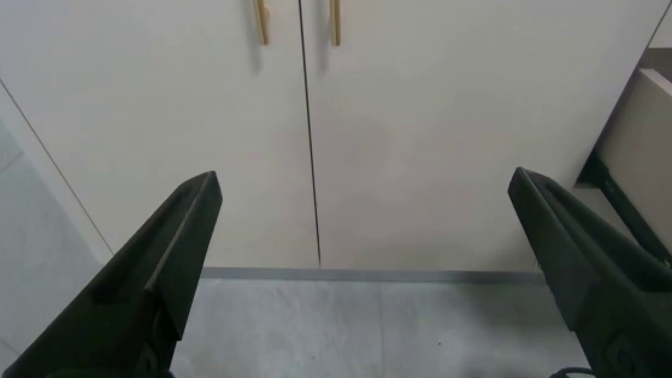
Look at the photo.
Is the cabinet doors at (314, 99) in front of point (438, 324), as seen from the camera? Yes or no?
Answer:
Yes.
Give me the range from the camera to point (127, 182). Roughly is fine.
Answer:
About 62 cm.
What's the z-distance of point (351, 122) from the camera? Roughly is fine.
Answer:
About 53 cm.
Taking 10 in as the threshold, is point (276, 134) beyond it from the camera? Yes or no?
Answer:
Yes.
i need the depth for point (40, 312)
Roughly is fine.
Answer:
About 62 cm.
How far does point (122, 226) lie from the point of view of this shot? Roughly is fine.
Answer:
About 69 cm.
